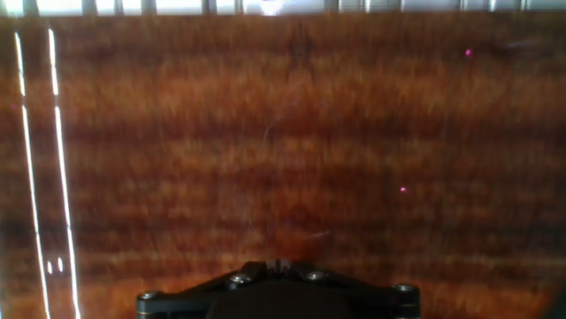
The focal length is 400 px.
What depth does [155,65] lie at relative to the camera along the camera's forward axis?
267 mm

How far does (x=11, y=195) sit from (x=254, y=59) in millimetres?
197

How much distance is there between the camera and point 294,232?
0.282 metres

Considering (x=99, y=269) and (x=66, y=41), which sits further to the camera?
(x=99, y=269)

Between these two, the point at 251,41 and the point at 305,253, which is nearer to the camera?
the point at 251,41

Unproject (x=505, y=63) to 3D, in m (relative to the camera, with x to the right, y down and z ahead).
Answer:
(0.142, -0.060, 0.260)

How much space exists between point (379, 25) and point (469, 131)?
0.302 ft

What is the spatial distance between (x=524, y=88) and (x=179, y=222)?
249 mm

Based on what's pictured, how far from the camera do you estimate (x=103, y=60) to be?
0.878 feet

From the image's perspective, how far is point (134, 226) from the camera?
28.5 centimetres

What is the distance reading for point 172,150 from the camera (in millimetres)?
276

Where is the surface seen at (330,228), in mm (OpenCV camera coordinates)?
(31, 51, 281)

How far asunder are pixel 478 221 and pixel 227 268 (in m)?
0.178

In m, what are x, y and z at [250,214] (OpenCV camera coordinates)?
(-0.025, 0.042, 0.281)

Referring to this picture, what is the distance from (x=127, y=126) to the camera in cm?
27.4

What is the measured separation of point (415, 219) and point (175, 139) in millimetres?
174

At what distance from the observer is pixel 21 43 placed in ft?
0.878

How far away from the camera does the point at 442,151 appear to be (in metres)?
0.270

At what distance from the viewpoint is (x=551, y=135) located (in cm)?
26.5
